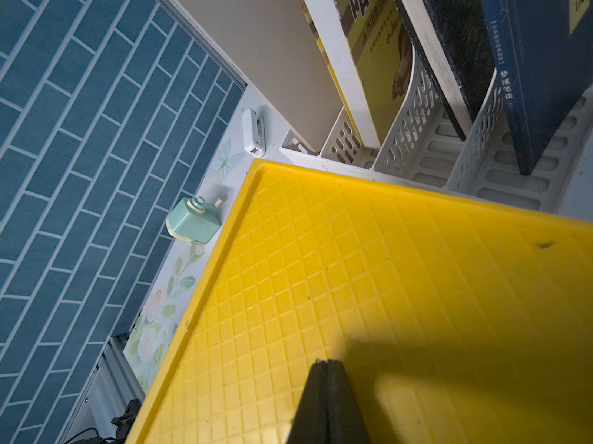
**Question:** How far is the spot at (222, 421) from me, looking through this camera? Answer in a sentence.
**Answer:** The estimated depth of the spot at (222, 421) from the camera is 11.8 centimeters.

**Question:** For this image, is the spot at (83, 295) less than 30 centimeters away from the camera? Write 1 for yes and 0 for no.
**Answer:** 0

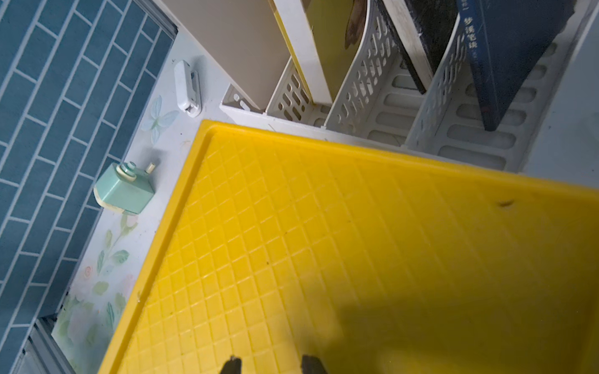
**Question:** How far is the spot at (488, 313) from me, looking through this camera? Answer in a sentence.
**Answer:** The estimated depth of the spot at (488, 313) from the camera is 8.9 centimeters.

**Question:** For this image, is the spot at (420, 339) less than 4.9 centimeters away from the camera? Write 1 for yes and 0 for no.
**Answer:** 0

